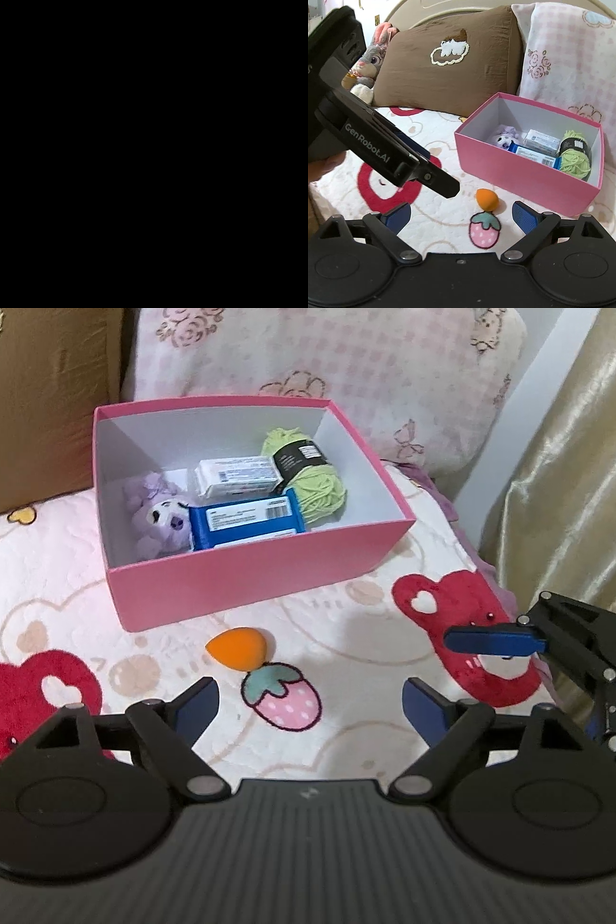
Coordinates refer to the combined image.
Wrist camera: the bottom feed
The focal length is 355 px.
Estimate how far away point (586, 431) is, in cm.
46.9
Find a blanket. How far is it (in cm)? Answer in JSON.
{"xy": [20, 602], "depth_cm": 25.8}
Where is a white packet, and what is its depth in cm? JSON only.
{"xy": [237, 475], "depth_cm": 34.8}
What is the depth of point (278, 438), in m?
0.378
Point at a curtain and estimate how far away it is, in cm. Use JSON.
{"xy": [597, 474], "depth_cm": 51.1}
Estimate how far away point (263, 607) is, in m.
0.352
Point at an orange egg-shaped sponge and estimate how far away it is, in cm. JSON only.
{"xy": [237, 650], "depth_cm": 29.9}
